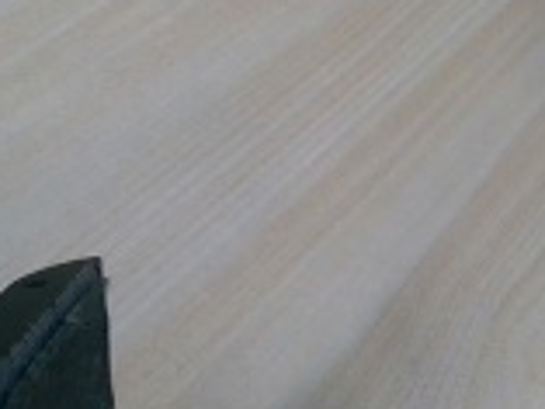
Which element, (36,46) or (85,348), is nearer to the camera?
(85,348)

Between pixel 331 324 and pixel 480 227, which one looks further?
pixel 480 227

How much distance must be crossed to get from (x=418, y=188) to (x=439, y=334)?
38 millimetres

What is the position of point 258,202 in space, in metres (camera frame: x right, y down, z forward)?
(-0.003, 0.000, 0.161)

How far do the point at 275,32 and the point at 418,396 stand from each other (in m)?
0.10

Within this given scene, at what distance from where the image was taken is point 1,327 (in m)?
0.08

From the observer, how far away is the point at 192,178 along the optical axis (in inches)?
6.30

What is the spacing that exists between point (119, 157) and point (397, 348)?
69 mm

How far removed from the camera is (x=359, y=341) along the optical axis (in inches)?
5.90

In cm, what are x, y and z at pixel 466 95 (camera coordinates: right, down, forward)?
(5.2, -2.9, 20.2)

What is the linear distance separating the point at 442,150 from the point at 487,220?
0.02m

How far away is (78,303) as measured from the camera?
8.8 centimetres

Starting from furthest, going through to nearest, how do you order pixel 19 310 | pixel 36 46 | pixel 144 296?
pixel 36 46, pixel 144 296, pixel 19 310

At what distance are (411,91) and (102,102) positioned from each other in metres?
0.08

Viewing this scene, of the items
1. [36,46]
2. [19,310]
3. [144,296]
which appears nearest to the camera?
[19,310]

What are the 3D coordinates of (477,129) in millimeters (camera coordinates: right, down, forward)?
(53, -19, 196)

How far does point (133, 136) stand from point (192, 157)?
0.043 ft

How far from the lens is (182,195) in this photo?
15.7 cm

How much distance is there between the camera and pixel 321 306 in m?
0.15

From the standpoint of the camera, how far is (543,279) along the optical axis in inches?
6.87

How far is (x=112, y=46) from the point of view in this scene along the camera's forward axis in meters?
0.17

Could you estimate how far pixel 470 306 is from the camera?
0.535ft
